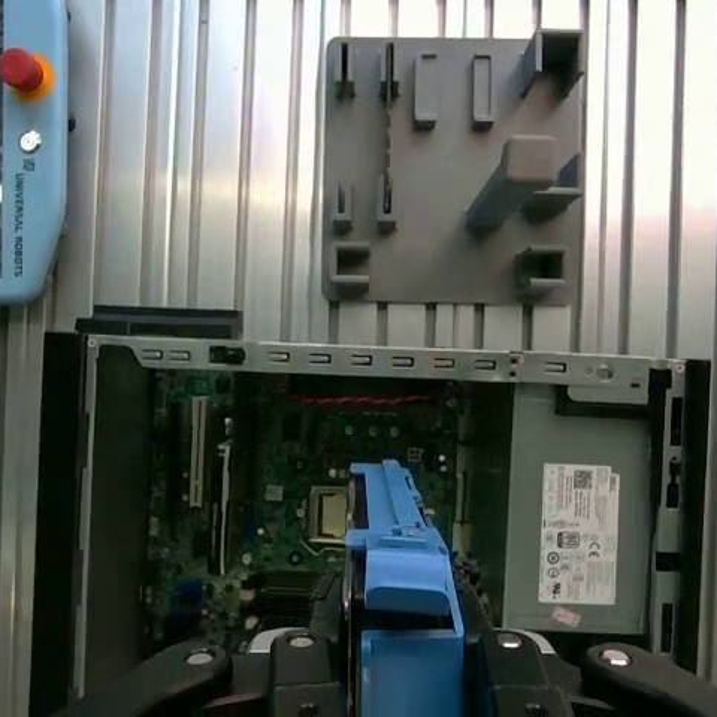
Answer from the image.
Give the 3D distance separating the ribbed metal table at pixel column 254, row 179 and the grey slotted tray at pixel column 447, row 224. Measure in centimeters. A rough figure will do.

16 centimeters

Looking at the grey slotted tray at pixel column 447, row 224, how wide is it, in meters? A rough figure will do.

0.20 meters

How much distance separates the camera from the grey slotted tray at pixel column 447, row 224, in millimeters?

479 millimeters

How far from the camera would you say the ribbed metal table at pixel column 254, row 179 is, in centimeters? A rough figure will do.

49 centimeters

